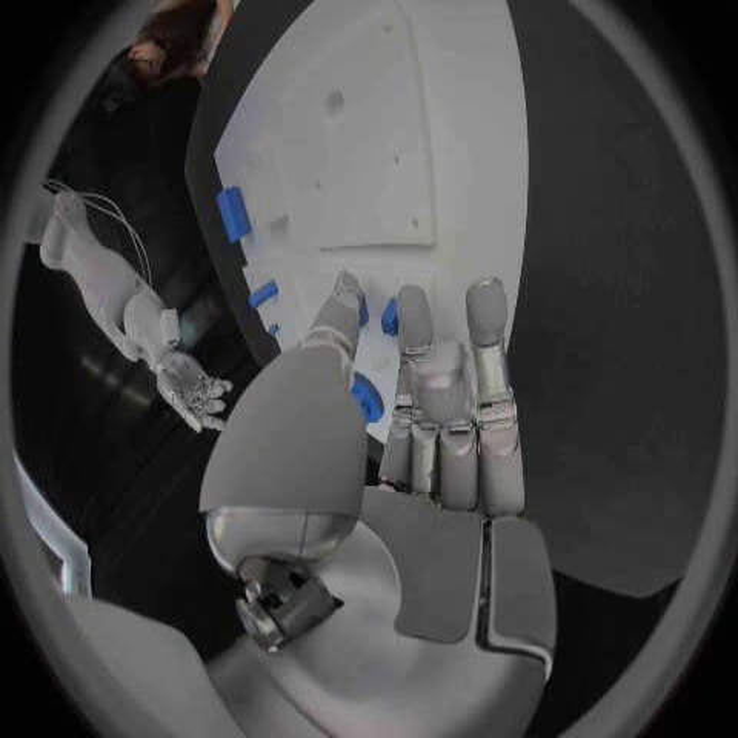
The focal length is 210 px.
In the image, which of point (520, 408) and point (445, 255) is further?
point (520, 408)

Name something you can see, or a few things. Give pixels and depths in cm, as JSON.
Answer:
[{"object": "board", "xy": [386, 154], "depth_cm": 9.4}]

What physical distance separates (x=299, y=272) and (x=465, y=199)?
18.3 cm

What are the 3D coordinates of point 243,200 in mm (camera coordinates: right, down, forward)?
(-171, -180, 214)

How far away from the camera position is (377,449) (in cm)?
36.6

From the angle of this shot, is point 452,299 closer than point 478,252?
No

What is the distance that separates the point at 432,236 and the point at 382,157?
4.7cm

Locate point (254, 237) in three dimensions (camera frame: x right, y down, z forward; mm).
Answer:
(-165, -148, 244)

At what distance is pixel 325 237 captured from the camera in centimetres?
15.6

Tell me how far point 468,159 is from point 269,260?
251 mm

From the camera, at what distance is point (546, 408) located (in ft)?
0.410

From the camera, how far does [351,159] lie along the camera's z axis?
0.349ft

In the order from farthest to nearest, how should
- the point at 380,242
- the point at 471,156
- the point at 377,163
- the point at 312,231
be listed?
1. the point at 312,231
2. the point at 380,242
3. the point at 377,163
4. the point at 471,156

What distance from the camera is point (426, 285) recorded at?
0.126 metres

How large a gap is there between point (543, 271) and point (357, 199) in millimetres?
118

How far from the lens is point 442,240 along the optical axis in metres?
0.112

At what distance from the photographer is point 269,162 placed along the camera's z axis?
0.144 m

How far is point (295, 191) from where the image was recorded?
15.4 cm
